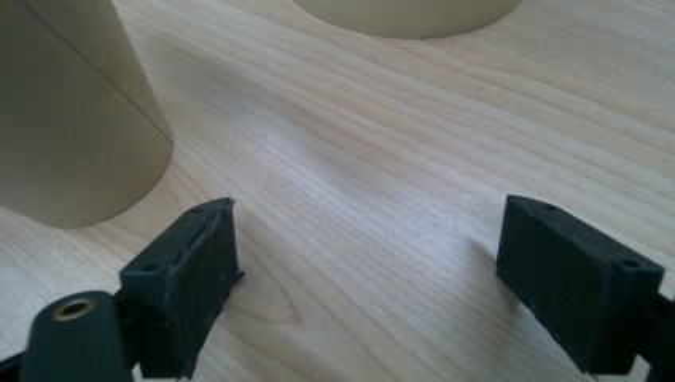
camera to point (352, 190) distance pls
Answer in mm. Format: JSON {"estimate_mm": 116}
camera to the cup at (72, 120) distance pls
Answer in mm. Format: JSON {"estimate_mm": 79}
camera to point (615, 244) distance pls
Answer in mm. Format: JSON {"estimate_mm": 62}
camera to point (109, 53) distance pls
Answer in mm. Format: JSON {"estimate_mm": 83}
camera to point (26, 45) distance pls
Answer in mm. Format: JSON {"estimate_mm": 64}
camera to point (290, 142) distance pls
Answer in mm. Format: JSON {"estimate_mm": 125}
